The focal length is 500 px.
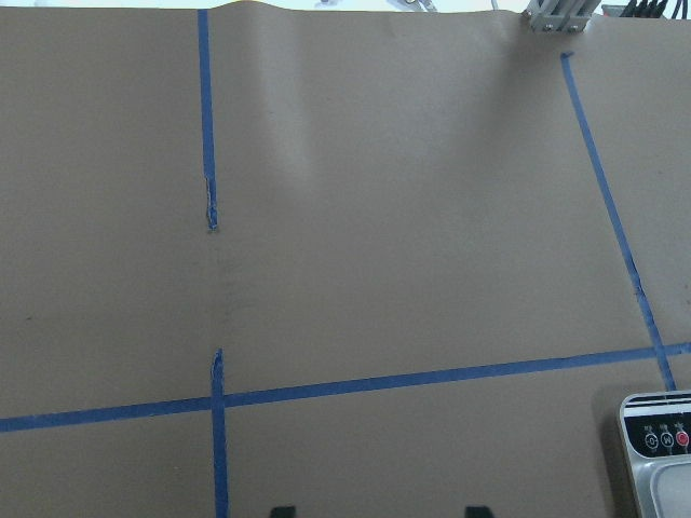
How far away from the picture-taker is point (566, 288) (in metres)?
0.475

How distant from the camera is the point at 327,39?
0.535 metres

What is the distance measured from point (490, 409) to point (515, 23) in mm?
438

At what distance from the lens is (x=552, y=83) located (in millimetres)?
559

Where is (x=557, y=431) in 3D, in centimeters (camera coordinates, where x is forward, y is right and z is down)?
(42.8, 18.0, 14.4)

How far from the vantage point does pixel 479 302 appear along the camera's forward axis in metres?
0.458

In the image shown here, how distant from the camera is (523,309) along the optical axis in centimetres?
46.1

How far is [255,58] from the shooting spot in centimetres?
51.3

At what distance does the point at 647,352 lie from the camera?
46.5cm

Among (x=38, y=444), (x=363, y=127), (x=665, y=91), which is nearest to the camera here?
(x=38, y=444)

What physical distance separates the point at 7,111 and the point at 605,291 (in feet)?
1.906

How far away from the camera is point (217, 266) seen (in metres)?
0.434

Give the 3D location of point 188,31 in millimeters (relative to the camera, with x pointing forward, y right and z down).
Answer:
(512, -161, -235)

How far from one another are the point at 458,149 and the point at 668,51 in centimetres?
32.4

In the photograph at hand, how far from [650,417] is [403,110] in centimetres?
36.2

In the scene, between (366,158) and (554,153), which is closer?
(366,158)

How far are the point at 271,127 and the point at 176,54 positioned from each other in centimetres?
12.4

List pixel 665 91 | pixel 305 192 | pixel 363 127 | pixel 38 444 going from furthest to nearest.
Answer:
pixel 665 91, pixel 363 127, pixel 305 192, pixel 38 444

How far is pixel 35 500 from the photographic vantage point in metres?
0.357

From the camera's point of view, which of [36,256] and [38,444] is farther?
[36,256]

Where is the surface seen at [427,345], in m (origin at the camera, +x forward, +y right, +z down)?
(0.437, 0.070, 0.073)

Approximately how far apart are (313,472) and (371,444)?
0.166 feet

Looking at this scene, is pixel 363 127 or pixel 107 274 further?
pixel 363 127
